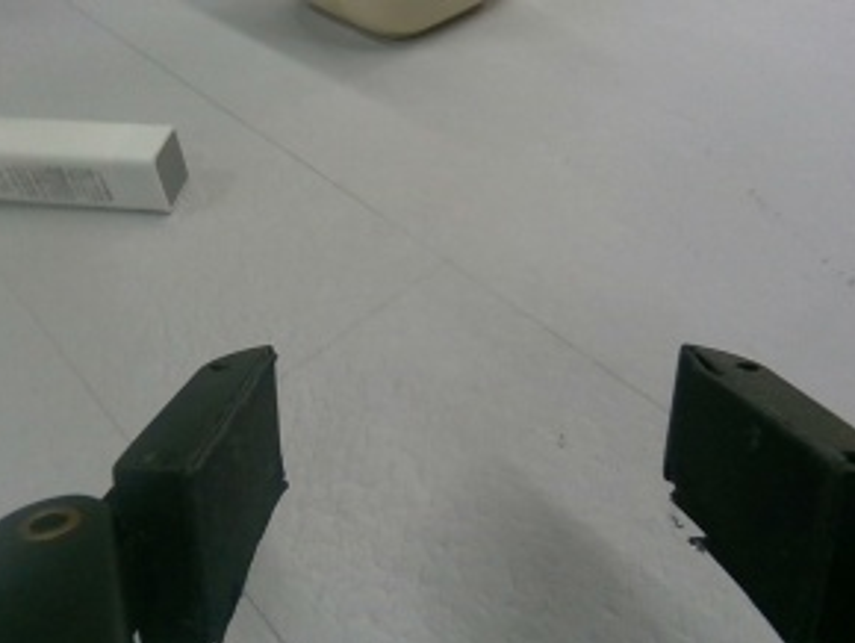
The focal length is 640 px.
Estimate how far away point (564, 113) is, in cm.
22.3
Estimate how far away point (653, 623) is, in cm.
11.8
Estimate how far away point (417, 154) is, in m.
0.210
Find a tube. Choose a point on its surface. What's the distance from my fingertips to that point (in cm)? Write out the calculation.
Where the fingertips would meet: at (468, 390), depth ≈ 11.2 cm
Tube: at (22, 163), depth ≈ 18.2 cm
Ahead = object depth − fingertip depth = 18.2 − 11.2 = 7.0 cm
Right of the fingertips ≈ -12.2 cm
Down from the fingertips ≈ -6.1 cm
Distance = √(ahead² + right² + down²) = √(7.0² + (-12.2)² + (-6.1)²) = 15.3 cm
